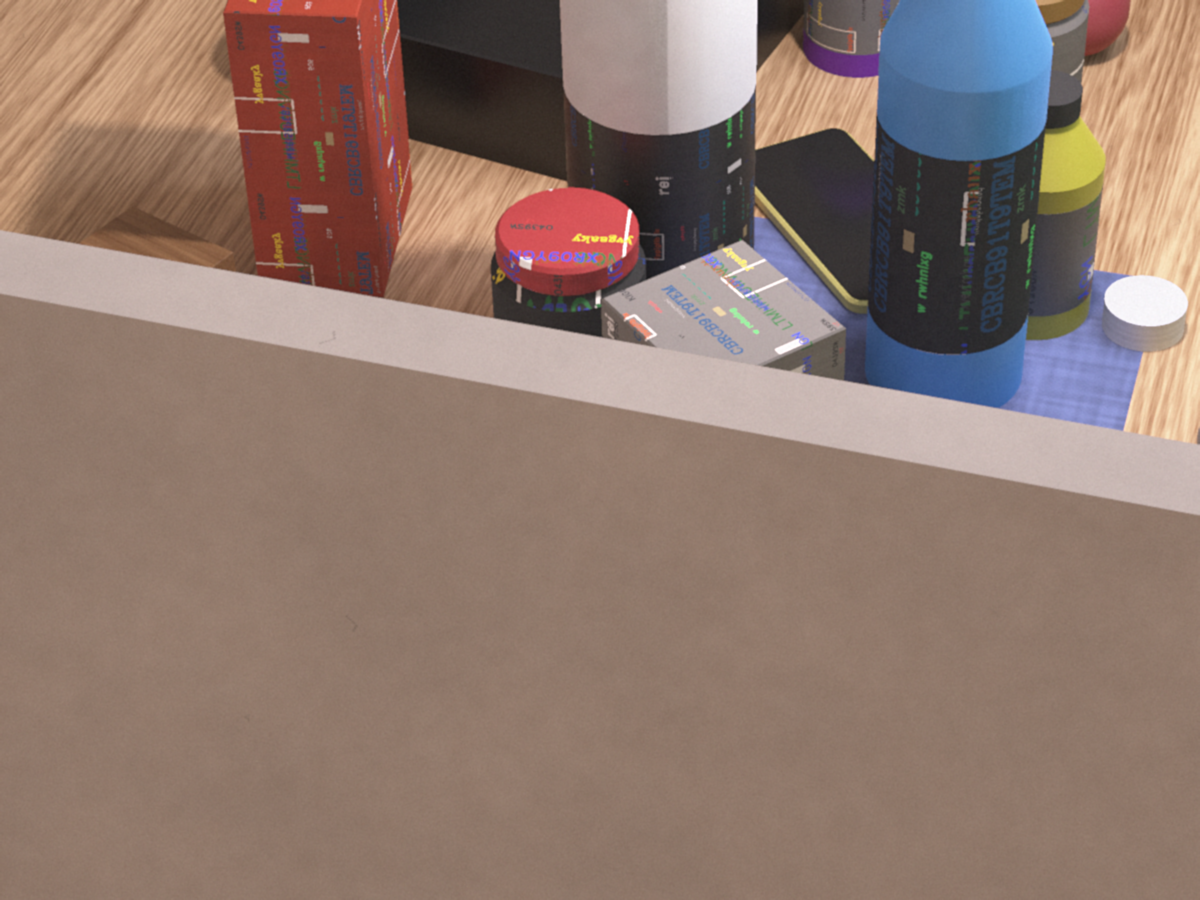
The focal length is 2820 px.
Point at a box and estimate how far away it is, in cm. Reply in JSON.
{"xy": [322, 137], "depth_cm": 136.1}
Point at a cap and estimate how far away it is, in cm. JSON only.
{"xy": [1144, 313], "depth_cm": 137.2}
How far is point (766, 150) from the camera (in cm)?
149.8
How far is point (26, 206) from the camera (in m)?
1.491
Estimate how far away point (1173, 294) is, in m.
1.382
